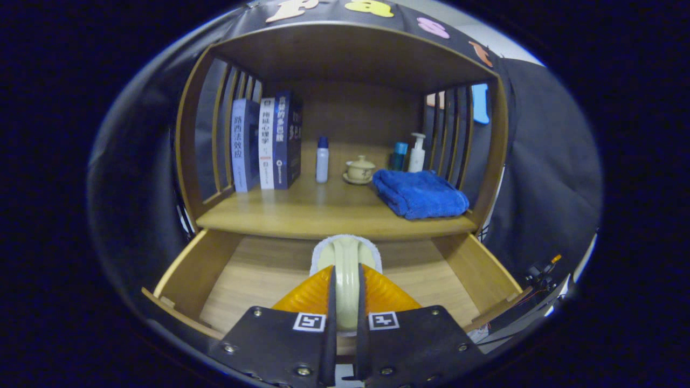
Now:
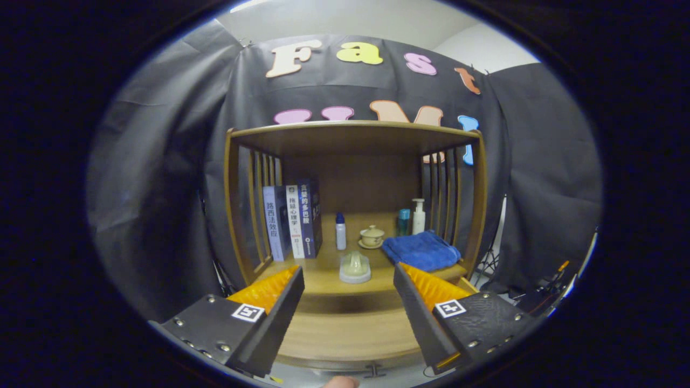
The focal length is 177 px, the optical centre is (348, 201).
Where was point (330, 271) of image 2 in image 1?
[302, 205]
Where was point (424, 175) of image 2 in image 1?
[427, 116]
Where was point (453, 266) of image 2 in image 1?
[460, 217]
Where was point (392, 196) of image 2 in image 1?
[387, 132]
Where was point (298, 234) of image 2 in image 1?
[268, 156]
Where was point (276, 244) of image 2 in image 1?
[239, 169]
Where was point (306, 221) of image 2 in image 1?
[280, 138]
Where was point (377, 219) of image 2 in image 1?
[367, 153]
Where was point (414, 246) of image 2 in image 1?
[413, 182]
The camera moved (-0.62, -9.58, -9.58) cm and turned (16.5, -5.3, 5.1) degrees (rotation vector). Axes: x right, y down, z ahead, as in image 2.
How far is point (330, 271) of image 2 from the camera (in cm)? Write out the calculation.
Same point in image 1: (302, 205)
Lens distortion: too large to triangulate
Depth ≈ 42.1 cm
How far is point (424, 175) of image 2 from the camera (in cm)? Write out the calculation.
Same point in image 1: (427, 116)
Lens distortion: too large to triangulate
Depth ≈ 64.7 cm
